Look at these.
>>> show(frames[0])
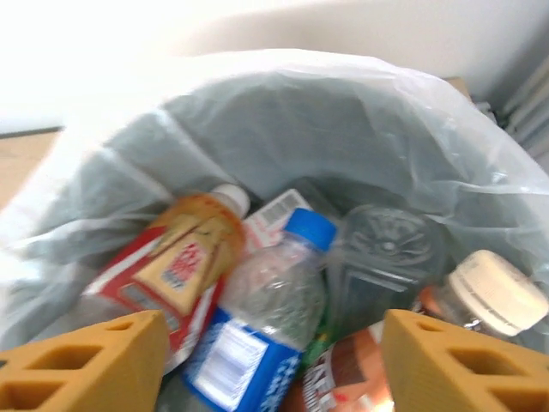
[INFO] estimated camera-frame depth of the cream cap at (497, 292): 12.7 centimeters
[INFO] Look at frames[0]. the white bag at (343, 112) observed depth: 18.4 centimeters
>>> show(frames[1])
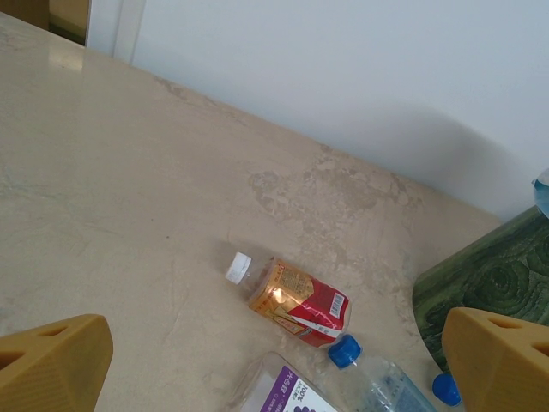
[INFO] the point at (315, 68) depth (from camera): 51.5 centimeters
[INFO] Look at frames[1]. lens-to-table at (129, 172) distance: 37.8 centimeters
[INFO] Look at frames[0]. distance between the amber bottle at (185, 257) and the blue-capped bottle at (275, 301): 5.2 centimeters
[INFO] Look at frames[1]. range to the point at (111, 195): 35.2 centimeters
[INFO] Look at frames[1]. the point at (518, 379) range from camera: 6.5 centimeters
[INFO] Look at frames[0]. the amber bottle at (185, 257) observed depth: 18.0 centimeters
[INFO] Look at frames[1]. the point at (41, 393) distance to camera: 7.0 centimeters
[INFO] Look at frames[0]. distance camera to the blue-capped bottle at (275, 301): 17.6 centimeters
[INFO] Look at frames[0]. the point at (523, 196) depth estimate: 14.1 centimeters
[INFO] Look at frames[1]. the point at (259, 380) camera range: 27.9 centimeters
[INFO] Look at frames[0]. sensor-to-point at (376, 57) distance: 44.9 centimeters
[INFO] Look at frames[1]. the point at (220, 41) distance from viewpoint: 48.3 centimeters
